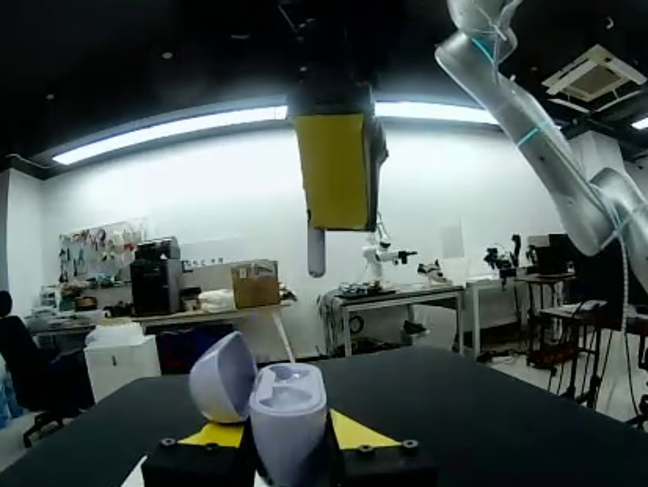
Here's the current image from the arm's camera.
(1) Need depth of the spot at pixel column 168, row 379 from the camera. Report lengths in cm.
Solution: 59.2
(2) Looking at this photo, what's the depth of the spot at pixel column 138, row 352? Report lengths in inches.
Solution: 71.4
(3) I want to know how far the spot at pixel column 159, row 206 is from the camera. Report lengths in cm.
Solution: 301.3
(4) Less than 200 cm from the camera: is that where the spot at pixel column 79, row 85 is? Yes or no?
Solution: No.
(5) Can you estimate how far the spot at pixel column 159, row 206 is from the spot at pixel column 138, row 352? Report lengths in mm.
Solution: 1677
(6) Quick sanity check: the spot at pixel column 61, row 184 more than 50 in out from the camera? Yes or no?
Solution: Yes.
